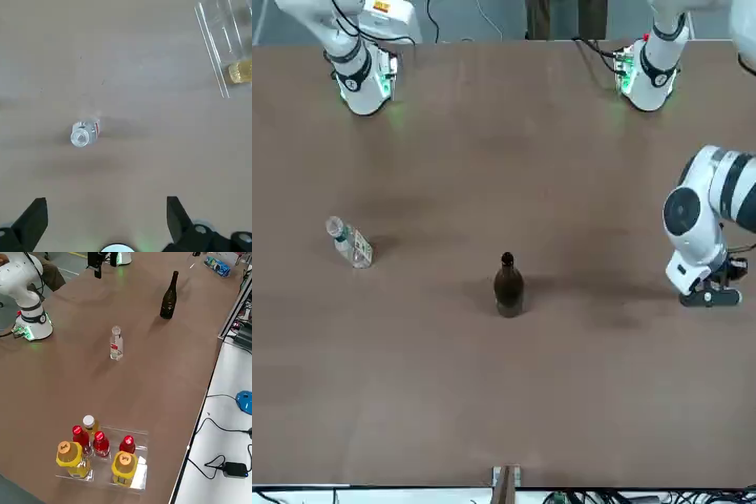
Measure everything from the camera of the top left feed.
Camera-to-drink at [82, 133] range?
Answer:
The image puts the drink at [82, 133] at a depth of 458 mm.
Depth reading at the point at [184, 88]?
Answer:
From the viewpoint of this photo, the point at [184, 88] is 637 mm away.
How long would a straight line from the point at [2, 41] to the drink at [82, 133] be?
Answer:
The point at [2, 41] and the drink at [82, 133] are 418 mm apart.
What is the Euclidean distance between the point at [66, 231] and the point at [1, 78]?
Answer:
The 3D distance between the point at [66, 231] and the point at [1, 78] comes to 557 mm.
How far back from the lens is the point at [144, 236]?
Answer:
From the viewpoint of this photo, the point at [144, 236] is 709 mm away.
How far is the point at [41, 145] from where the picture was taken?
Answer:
Looking through the camera, the point at [41, 145] is about 654 mm away.
